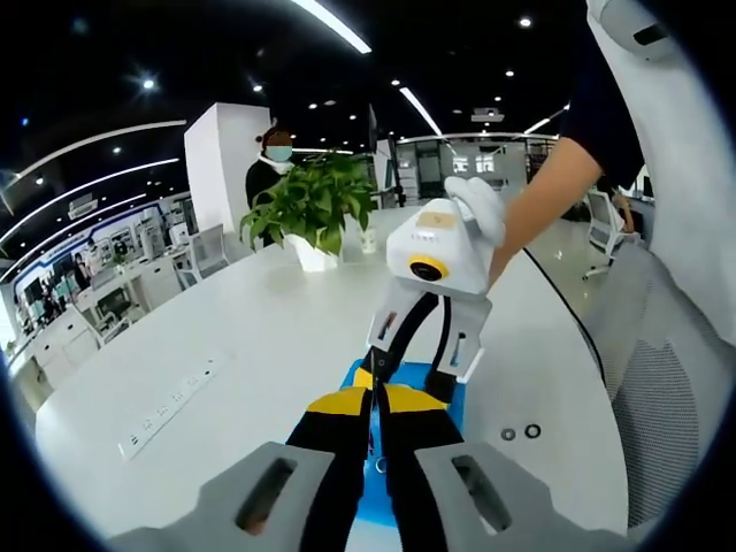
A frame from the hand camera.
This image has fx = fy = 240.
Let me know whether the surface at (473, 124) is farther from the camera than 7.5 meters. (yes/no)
No
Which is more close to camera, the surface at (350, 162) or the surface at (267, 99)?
surface at (350, 162)
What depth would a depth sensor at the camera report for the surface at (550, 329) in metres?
0.30
